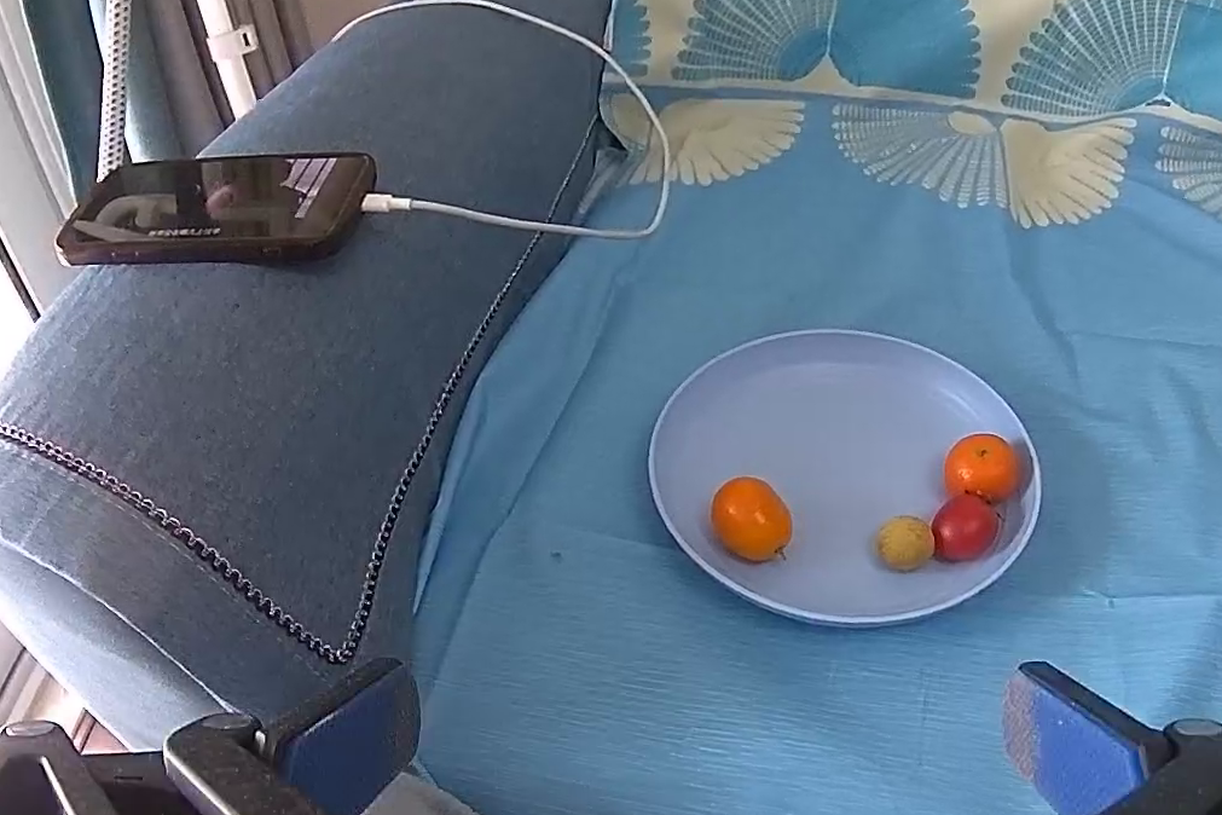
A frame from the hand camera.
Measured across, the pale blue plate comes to 20 cm.
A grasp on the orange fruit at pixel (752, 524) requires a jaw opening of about 4 cm.
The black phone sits 37 cm from the camera.
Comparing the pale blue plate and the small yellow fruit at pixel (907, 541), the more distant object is the pale blue plate.
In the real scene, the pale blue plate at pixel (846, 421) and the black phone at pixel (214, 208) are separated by 35 cm, point to point.
